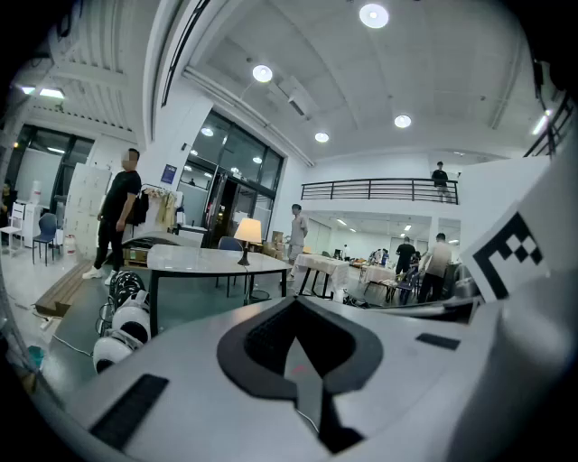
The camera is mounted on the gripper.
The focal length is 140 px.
Which is nearest the camera out of the lamp at x=247, y=232 and point x=320, y=115?
(A) point x=320, y=115
(B) the lamp at x=247, y=232
Answer: (B) the lamp at x=247, y=232
Which is nearest the camera out of point x=411, y=251 and point x=288, y=192?
(A) point x=288, y=192
(B) point x=411, y=251
Answer: (B) point x=411, y=251
Which is nearest the camera out of point x=184, y=147 and point x=271, y=118?
(A) point x=184, y=147
(B) point x=271, y=118
Answer: (A) point x=184, y=147
